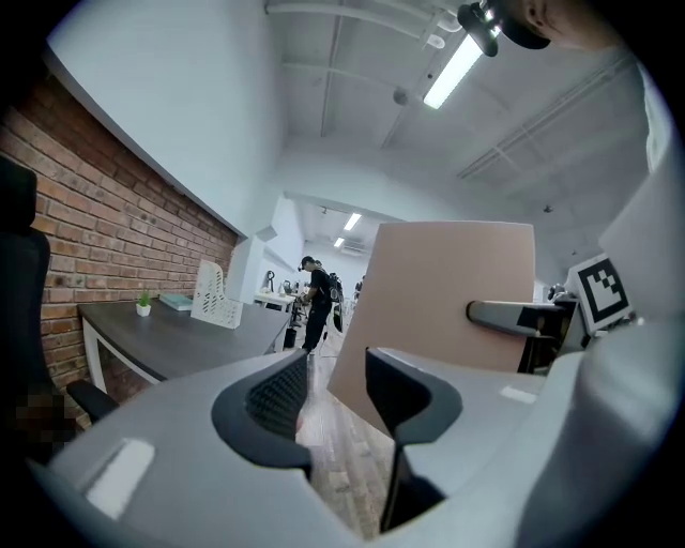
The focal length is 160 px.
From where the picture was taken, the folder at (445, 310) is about 7.0 inches away.
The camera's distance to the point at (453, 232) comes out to 7.3 inches.
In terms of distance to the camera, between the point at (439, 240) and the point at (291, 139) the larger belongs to the point at (291, 139).
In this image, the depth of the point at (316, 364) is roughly 78.8 inches.
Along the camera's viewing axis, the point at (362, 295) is 10.0 inches out.
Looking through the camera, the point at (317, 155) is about 75.9 inches away.
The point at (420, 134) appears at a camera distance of 70.7 inches.
